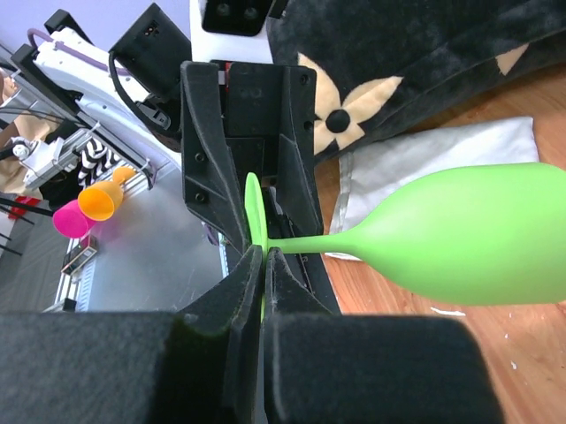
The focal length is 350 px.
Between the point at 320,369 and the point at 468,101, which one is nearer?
the point at 320,369

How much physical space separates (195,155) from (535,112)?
0.439 meters

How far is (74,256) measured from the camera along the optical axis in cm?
79.4

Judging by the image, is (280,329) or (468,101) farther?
(468,101)

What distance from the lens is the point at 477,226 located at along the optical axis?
14.9 cm

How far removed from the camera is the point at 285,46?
1.453 ft

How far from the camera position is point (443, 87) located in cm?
41.3

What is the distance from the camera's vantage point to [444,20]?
1.200ft

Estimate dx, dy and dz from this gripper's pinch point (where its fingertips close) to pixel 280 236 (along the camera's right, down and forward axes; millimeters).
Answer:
(7, 21, 373)

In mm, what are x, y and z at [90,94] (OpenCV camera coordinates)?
(-251, -152, 451)

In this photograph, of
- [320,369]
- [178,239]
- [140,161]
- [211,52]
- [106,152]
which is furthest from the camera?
[106,152]

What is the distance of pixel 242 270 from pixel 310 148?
139 mm

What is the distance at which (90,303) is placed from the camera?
2.304 ft

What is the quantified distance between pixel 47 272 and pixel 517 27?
3107 millimetres

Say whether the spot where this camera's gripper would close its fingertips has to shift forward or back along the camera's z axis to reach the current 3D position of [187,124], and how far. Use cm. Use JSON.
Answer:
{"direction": "forward", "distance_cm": 7.1}

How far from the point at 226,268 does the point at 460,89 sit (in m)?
0.418

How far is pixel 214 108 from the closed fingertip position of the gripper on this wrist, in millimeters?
107

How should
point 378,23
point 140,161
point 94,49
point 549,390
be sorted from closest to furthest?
point 549,390, point 378,23, point 94,49, point 140,161

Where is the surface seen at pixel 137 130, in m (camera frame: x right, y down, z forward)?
(-0.200, -0.111, 0.478)

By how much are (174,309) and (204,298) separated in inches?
20.72

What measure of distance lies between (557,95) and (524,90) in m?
0.038

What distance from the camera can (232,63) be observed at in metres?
0.224

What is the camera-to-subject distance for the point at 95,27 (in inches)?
24.04

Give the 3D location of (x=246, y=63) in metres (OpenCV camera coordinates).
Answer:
(-0.022, -0.096, 0.225)

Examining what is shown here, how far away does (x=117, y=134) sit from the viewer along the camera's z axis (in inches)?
30.55

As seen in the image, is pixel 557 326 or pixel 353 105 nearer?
pixel 557 326

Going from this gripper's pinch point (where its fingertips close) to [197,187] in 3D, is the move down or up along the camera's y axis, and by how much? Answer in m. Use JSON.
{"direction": "up", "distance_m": 0.035}
